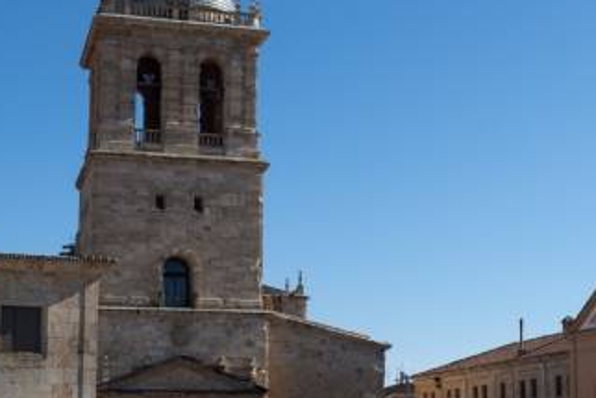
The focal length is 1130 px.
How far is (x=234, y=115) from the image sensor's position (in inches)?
1885

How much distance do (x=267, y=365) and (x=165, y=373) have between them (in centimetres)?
503

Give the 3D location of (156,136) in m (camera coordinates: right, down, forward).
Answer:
(-5.73, -2.55, 47.22)

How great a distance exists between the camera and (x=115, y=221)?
1805 inches

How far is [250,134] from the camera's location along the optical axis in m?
48.0

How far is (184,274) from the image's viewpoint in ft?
152

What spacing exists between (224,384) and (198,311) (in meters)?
3.39

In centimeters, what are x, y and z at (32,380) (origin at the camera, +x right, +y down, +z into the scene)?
(-588, 405, 2573)

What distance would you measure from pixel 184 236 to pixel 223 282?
95.9 inches

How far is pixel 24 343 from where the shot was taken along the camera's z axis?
2588 centimetres

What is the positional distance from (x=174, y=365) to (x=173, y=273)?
183 inches

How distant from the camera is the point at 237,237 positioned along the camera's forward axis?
46.9 m

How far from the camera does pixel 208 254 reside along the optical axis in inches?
1830

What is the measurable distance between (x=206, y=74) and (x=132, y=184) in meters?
6.01

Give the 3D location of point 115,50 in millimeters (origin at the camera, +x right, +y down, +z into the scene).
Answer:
(-7253, -5910, 46702)

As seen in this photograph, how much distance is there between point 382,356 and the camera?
4783cm

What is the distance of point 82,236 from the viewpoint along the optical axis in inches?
1937

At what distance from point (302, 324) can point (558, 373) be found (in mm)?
13419
